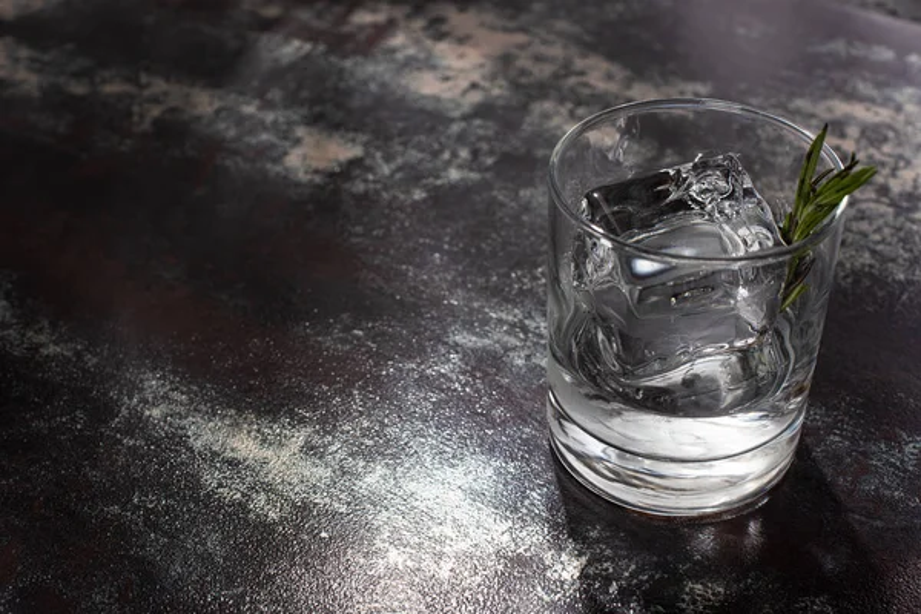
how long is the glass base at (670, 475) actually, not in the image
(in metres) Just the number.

0.067

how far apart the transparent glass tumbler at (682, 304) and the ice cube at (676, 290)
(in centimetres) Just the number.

0.9

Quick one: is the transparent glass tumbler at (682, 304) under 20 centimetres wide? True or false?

true

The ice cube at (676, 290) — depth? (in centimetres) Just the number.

50.6

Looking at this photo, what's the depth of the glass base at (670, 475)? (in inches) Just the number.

20.7

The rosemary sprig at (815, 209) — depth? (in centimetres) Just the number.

51.6

